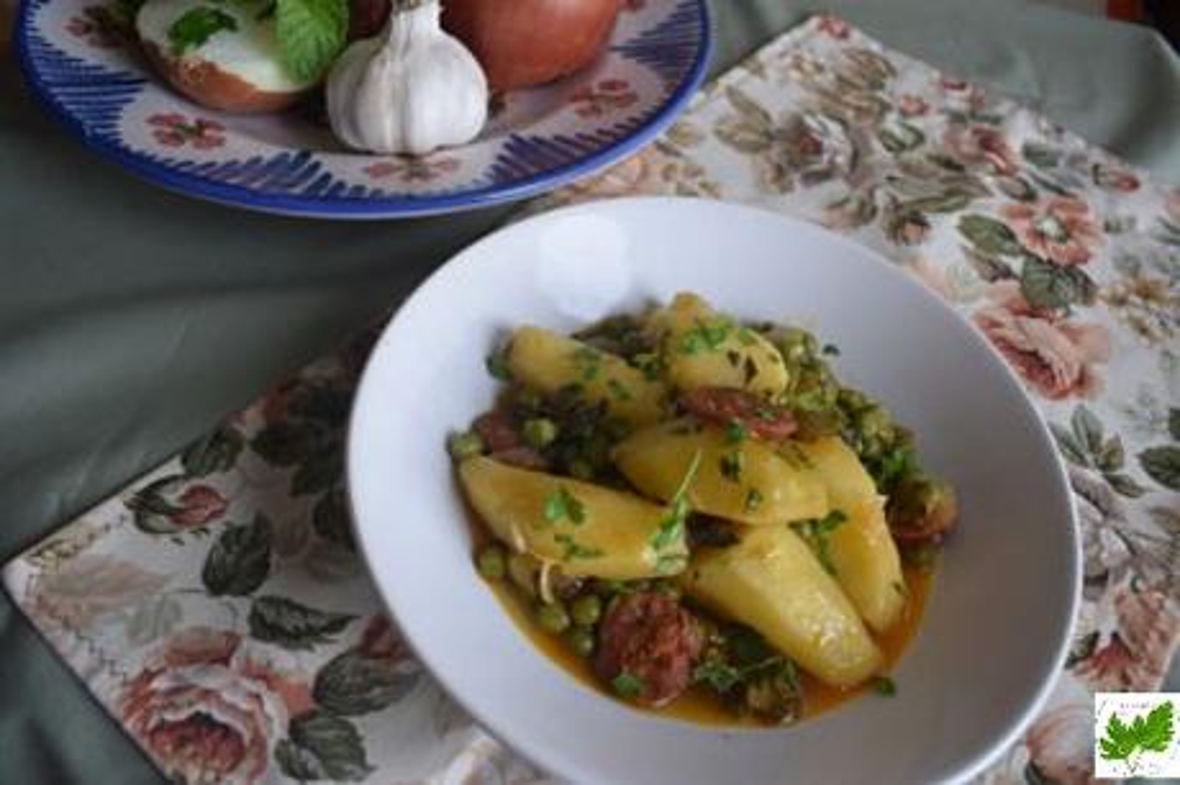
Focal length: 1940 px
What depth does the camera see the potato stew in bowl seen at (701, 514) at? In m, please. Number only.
0.575
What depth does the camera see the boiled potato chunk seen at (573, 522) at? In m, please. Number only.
0.568
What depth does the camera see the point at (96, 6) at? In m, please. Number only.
0.761
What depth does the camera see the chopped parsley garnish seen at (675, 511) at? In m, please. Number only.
0.564
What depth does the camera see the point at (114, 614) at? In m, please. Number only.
0.575
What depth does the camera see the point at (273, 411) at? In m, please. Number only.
0.646
